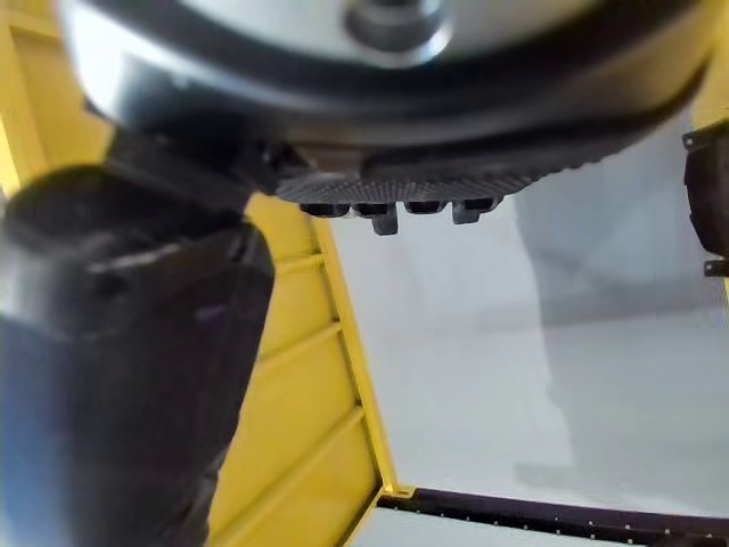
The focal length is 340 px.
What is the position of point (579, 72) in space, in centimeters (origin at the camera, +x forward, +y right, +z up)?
(4.2, 2.6, 2.6)

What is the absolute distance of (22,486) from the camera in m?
0.045

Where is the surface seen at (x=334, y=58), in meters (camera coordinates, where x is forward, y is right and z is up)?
(0.042, -0.004, 0.027)

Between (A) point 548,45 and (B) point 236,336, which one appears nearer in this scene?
(A) point 548,45

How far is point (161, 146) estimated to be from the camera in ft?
0.159

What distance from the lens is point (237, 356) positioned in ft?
0.204

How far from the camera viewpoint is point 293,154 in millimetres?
48

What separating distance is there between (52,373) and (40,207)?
21mm

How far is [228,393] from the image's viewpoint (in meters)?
0.062

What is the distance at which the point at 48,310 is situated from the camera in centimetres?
4.4

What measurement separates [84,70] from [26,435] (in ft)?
0.158

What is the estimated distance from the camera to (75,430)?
4.6 cm

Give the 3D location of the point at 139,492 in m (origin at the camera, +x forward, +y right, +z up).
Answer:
(0.052, -0.035, -0.032)

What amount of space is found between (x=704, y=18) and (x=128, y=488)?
0.111 metres

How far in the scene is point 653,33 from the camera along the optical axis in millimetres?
42

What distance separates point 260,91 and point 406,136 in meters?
0.019

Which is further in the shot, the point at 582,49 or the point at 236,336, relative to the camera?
the point at 236,336

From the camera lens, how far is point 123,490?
0.051 meters
